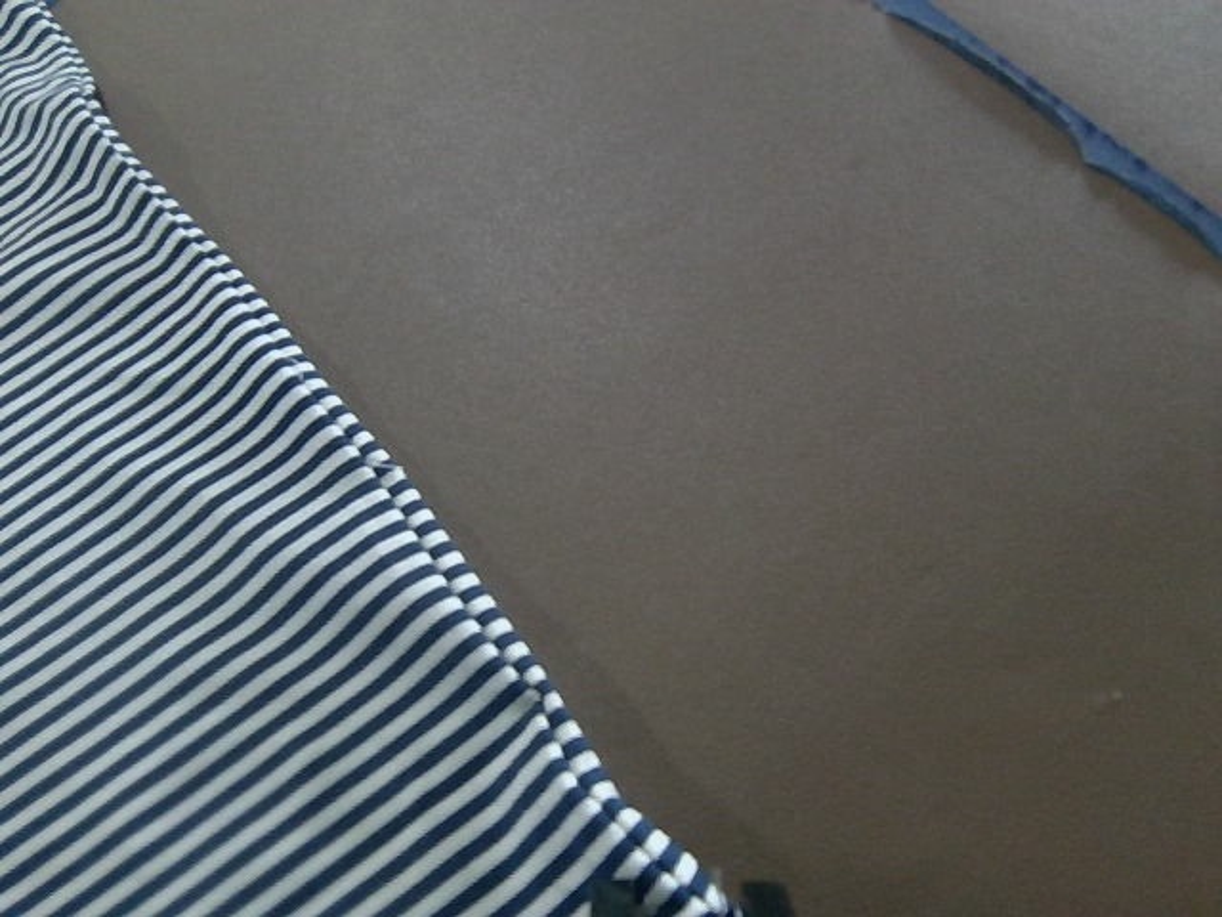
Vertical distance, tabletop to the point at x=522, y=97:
0.000m
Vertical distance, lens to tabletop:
0.180m
